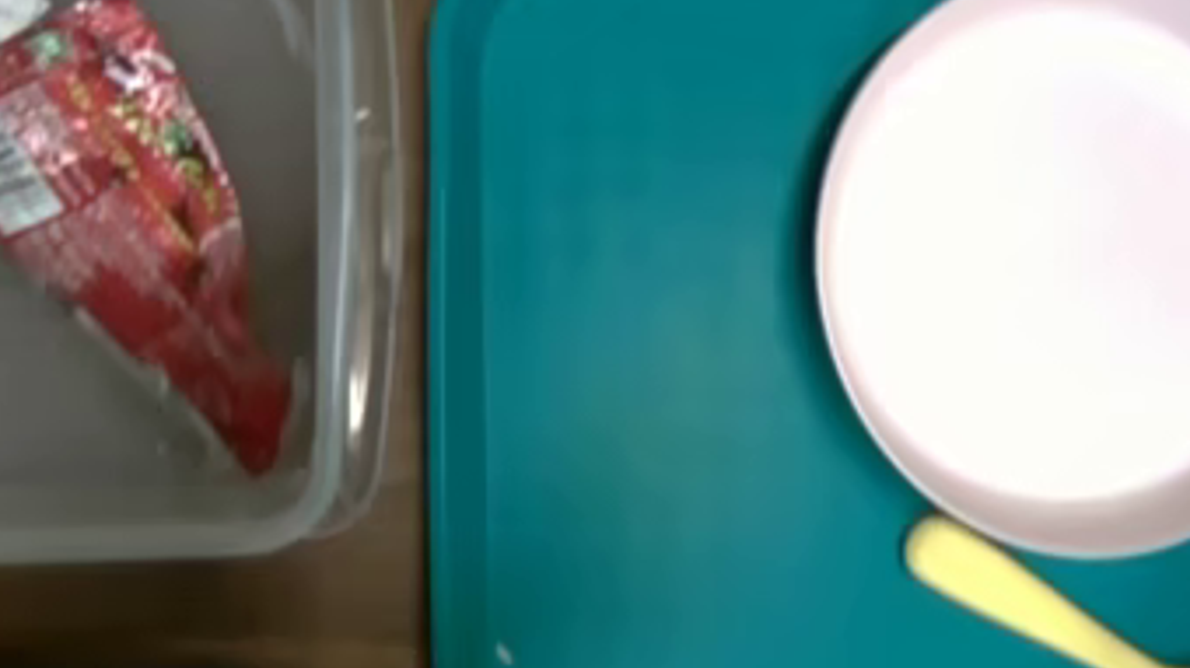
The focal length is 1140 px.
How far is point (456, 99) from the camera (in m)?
0.335
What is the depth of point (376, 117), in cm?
33.6
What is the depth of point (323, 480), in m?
0.245
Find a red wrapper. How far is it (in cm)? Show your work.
Location: (82, 152)
Endpoints: (21, 36), (228, 448)
Apparent span = √((228 − 21)² + (448 − 36)²) = 461 px
Physical span ≈ 12.4 cm
Distance = focal length × physical span ÷ apparent span = 1140 × 12.4 ÷ 461 = 30.7 cm
